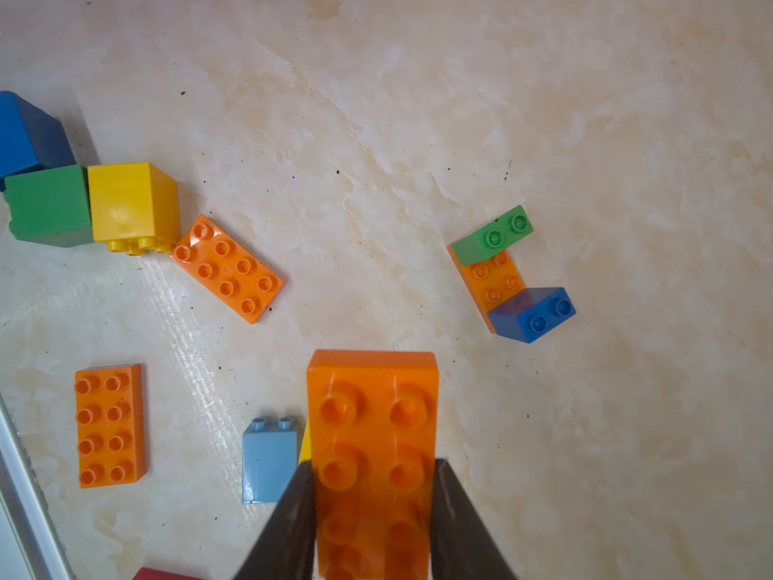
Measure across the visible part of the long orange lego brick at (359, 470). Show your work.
Real span ≈ 2.9 cm
Opposite edges: (313, 468), (433, 475)
Span in the image = √((433 - 313)² + (475 - 468)²) = 120 px
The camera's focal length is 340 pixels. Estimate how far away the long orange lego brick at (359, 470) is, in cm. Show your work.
Depth = focal length · real span / span in the image = 340 · 2.9 / 120 = 8.2 cm
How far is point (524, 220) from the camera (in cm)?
18.4
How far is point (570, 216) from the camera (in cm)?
24.0
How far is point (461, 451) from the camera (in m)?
0.227
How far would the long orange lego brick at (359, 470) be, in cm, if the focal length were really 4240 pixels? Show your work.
Depth = focal length · real span / span in the image = 4240 · 2.9 / 120 = 102.5 cm
